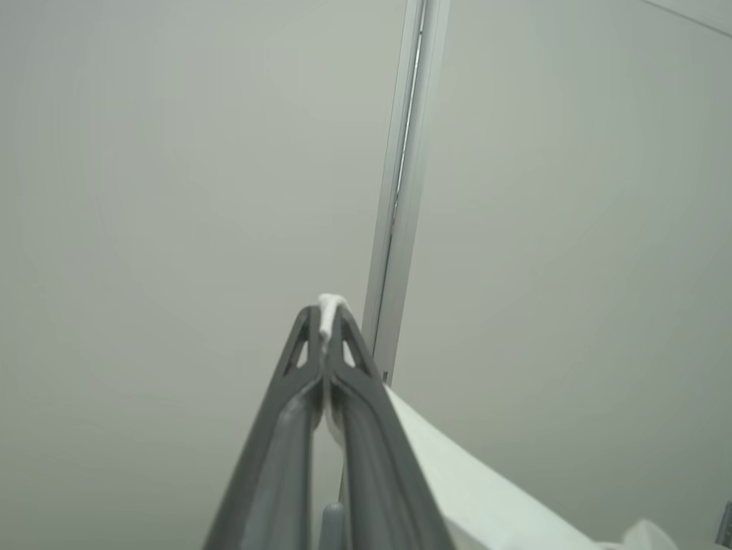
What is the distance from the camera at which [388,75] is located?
0.636m

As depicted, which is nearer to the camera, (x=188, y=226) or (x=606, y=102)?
(x=188, y=226)

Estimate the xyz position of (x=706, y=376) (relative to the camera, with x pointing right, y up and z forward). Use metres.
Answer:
(0.775, -0.231, 0.880)

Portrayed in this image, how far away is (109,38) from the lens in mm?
513

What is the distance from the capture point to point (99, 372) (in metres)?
0.542

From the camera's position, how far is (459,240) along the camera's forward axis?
27.02 inches

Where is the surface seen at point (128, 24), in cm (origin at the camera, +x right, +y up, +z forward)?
(-34.5, 36.6, 51.9)

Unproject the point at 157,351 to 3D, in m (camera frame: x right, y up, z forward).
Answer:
(-0.333, -0.123, 0.565)

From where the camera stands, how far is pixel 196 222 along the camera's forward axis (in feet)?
1.861

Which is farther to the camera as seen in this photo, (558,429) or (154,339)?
(558,429)

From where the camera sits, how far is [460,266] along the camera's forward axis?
69.0 centimetres

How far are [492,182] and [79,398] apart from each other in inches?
30.65

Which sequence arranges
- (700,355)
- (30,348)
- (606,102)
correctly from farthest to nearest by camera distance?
(700,355) > (606,102) > (30,348)

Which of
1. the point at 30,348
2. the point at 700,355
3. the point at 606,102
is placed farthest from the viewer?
the point at 700,355

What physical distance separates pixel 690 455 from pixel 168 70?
133.2cm

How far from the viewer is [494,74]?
677mm

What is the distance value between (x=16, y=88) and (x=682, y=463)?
4.861ft

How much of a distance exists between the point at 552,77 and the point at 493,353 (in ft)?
1.679

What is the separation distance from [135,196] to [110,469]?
0.444m

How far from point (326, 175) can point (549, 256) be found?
44.5cm

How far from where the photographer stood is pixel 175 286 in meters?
0.565

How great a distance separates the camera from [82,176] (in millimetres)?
514

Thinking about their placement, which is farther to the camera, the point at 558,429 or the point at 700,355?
the point at 700,355
